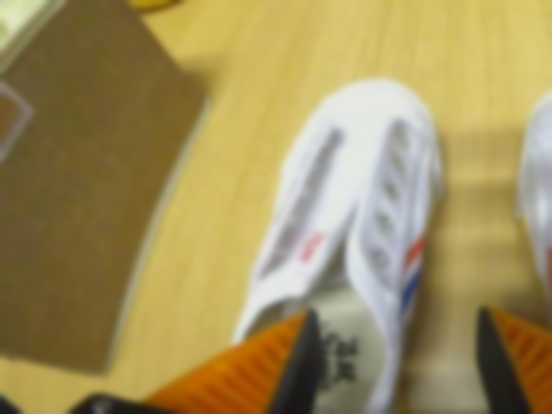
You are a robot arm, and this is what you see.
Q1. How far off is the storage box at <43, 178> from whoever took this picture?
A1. Around 23.6 centimetres.

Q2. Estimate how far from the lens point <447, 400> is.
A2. Around 18.4 centimetres.

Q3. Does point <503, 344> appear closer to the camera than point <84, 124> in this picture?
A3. Yes.

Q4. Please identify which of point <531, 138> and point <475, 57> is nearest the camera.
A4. Point <531, 138>.

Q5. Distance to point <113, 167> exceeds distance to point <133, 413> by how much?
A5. Around 19.8 centimetres.

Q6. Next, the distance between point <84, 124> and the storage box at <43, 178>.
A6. Around 4.9 centimetres.

